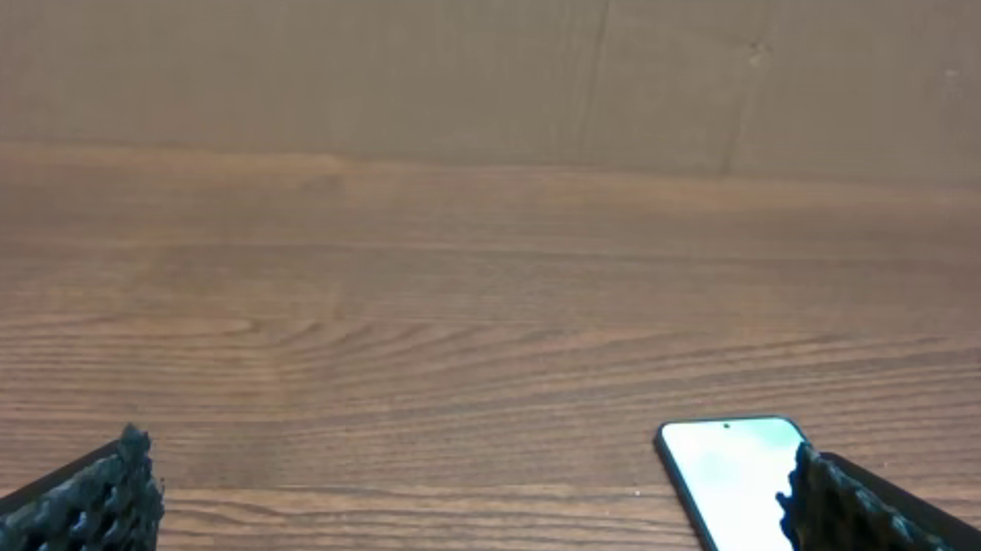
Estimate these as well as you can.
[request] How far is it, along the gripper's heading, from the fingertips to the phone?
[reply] 17.5 cm
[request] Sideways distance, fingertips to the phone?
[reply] 12.3 cm to the right
